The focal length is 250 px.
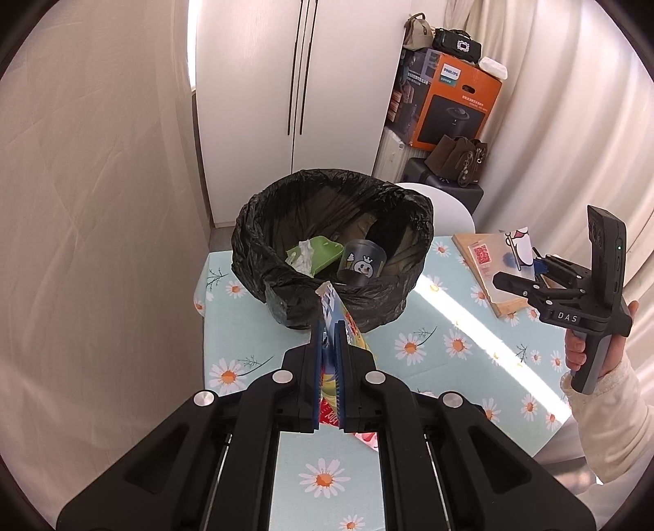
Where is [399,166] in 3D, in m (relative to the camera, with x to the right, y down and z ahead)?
(0.395, -0.538, 1.247)

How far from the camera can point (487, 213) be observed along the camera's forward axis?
3.767 ft

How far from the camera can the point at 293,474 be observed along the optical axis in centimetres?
25.4

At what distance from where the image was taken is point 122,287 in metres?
0.405

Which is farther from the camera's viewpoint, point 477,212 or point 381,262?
point 477,212

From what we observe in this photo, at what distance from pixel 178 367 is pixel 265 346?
0.502 m

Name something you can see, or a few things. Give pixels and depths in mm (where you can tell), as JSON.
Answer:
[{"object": "clear printed cup", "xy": [362, 266]}, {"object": "black liner", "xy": [262, 262], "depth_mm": 270}, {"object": "colourful snack wrapper", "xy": [329, 304], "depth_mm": 147}]

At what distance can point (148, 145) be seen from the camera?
515mm

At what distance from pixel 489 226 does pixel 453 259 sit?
0.838m

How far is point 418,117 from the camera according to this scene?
3.186ft

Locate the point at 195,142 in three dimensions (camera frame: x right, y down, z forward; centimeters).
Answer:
(-68.5, -64.6, 107.5)

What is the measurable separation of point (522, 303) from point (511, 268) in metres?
0.424

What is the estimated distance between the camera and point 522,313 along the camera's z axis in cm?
48.2

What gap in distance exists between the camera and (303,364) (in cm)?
8.7

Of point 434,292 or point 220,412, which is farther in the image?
point 434,292

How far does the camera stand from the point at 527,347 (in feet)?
1.379

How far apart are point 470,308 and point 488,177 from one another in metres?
0.987

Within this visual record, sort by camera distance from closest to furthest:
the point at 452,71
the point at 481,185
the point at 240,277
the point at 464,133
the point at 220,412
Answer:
the point at 220,412
the point at 240,277
the point at 452,71
the point at 464,133
the point at 481,185
